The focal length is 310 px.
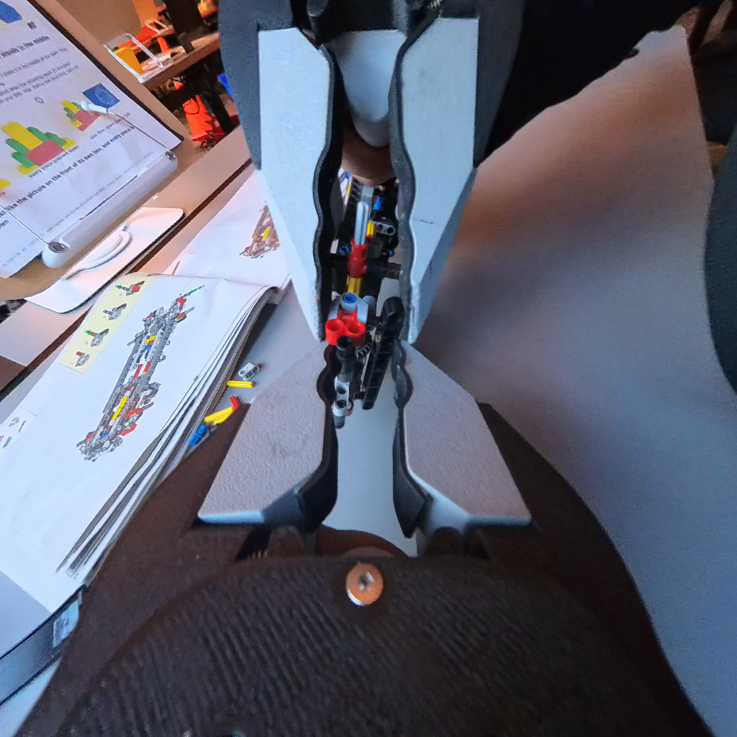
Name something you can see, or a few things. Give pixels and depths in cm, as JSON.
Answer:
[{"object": "red connector", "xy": [344, 329], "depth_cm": 12.0}, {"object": "stand", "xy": [113, 216], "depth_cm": 35.6}, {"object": "black beam", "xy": [381, 359], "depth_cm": 14.0}, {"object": "open instruction booklet", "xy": [119, 378], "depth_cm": 27.3}]

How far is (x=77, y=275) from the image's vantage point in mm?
445

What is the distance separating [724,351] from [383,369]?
18.1 cm

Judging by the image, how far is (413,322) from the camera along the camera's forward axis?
0.121m

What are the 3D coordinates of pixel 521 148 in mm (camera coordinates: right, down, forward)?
(165, -236, 333)

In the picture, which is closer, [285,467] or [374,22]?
[285,467]

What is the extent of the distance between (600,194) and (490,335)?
17.5 centimetres

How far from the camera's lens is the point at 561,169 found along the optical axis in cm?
29.6

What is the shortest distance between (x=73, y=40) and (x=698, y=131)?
675mm

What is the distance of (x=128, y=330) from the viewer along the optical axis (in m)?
0.301

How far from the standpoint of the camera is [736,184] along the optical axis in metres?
0.154

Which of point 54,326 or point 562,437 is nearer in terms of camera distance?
point 562,437

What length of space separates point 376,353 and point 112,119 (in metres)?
0.501

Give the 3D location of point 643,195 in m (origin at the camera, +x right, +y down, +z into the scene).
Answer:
(0.221, -0.139, 0.249)

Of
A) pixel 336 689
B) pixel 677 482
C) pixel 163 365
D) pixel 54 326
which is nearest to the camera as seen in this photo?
pixel 336 689

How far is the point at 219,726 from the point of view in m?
0.037

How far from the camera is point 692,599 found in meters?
0.122

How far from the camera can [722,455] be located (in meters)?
0.144
